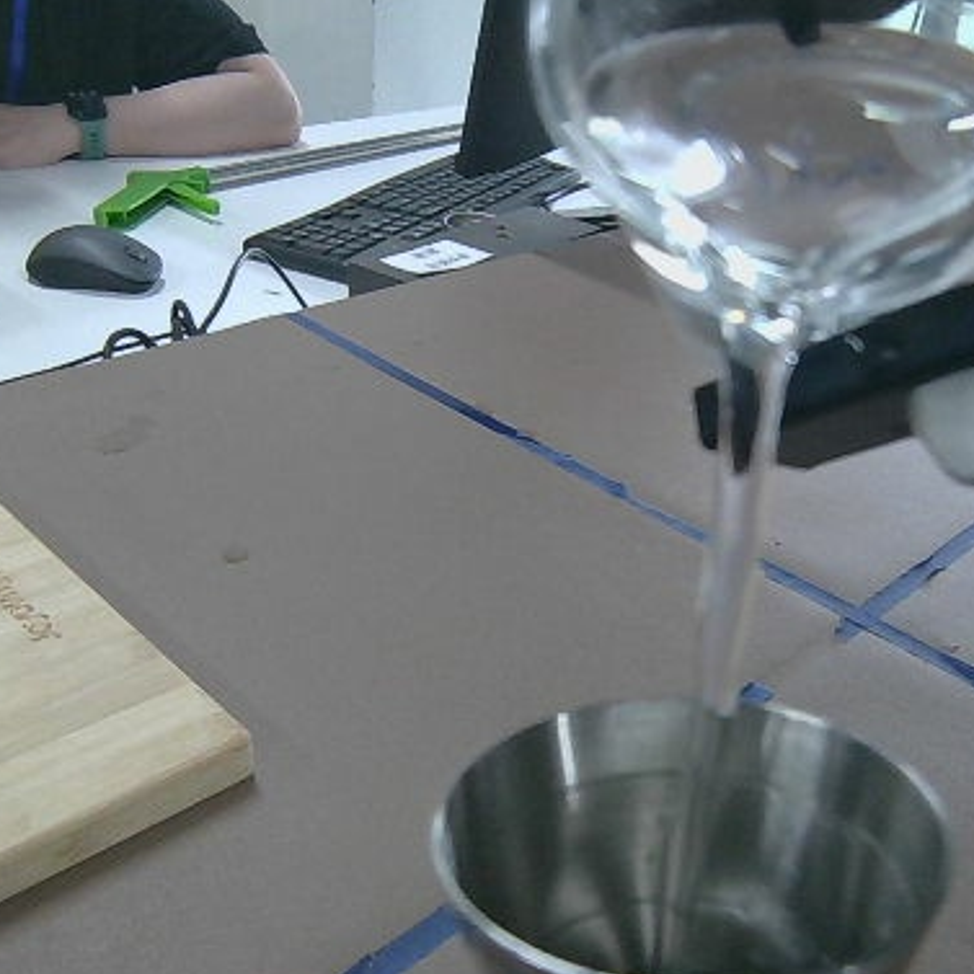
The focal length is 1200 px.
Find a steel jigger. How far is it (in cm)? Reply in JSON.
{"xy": [696, 897], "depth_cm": 13.9}
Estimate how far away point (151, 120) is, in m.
1.272
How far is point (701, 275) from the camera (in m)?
0.115
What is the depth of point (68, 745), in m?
0.370
